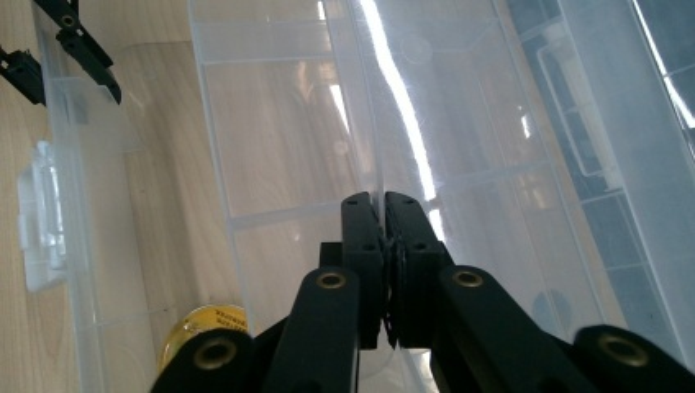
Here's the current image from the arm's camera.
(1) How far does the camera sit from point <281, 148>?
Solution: 0.303 metres, roughly.
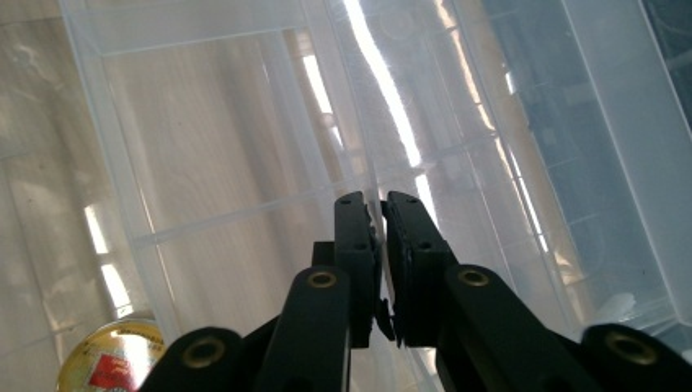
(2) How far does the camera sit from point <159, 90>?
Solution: 0.266 metres, roughly.
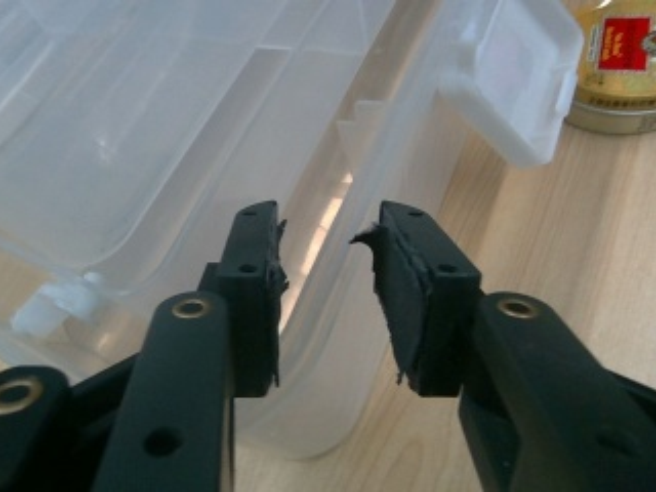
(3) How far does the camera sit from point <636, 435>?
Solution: 0.049 metres, roughly.
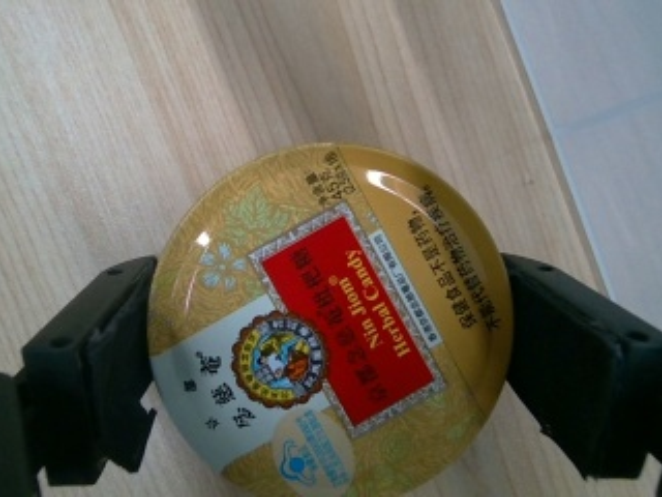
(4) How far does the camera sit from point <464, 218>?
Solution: 0.082 metres, roughly.
